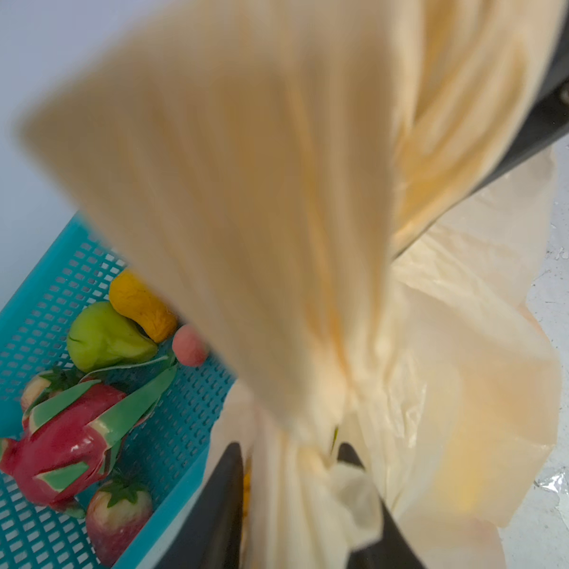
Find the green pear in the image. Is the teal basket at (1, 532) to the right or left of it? Left
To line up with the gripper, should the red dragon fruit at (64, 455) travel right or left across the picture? Right
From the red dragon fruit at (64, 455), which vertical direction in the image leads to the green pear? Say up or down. Up
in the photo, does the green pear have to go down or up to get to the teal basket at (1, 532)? Down
